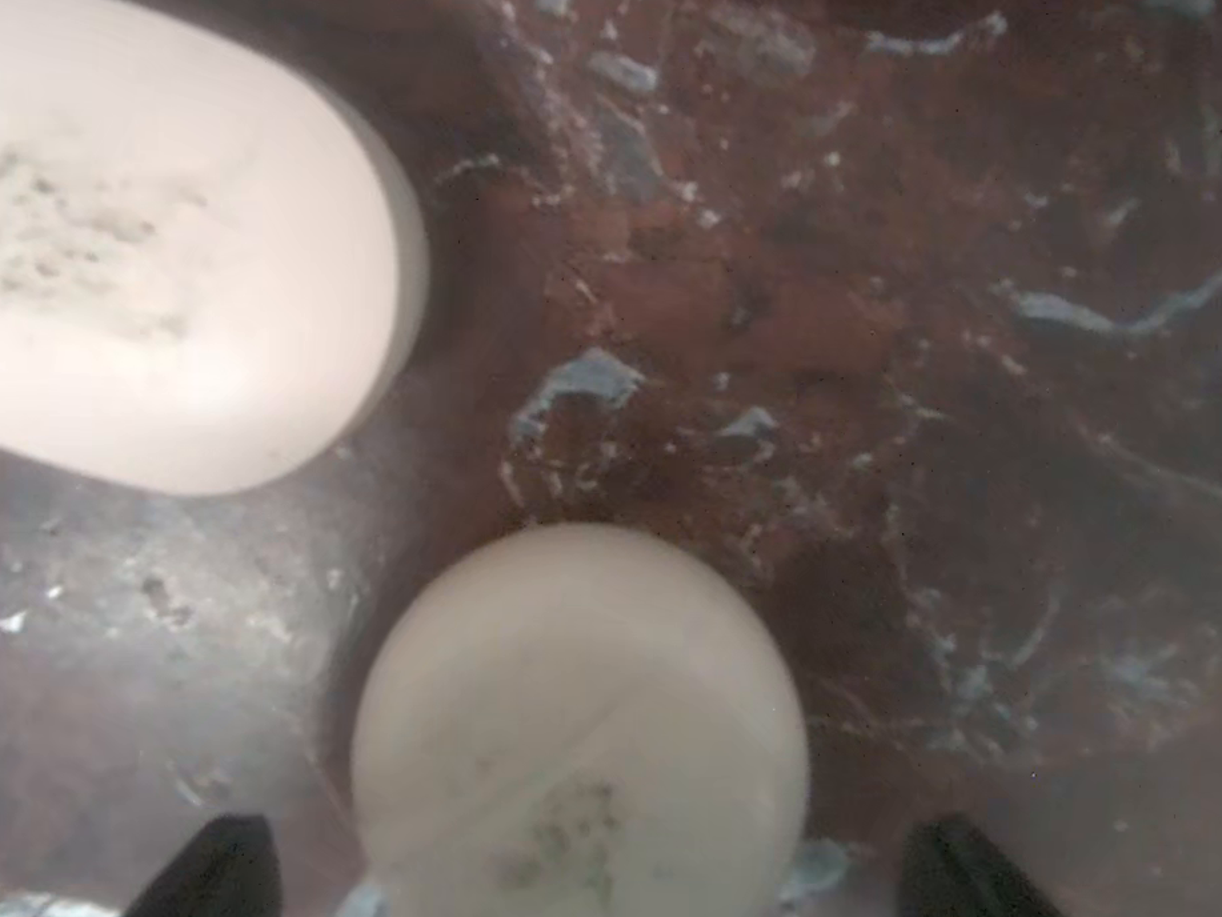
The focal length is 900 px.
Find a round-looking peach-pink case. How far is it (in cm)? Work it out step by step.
Location: (577, 765)
Edge pixels: (358, 714), (806, 809)
Apparent span = √((806 − 358)² + (809 − 714)²) = 458 px
True span ≈ 4.8 cm
Depth = focal length × true span ÷ apparent span = 900 × 4.8 ÷ 458 = 9.4 cm
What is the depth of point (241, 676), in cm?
11.2
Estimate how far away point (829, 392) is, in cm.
10.7
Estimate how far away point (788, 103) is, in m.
0.103
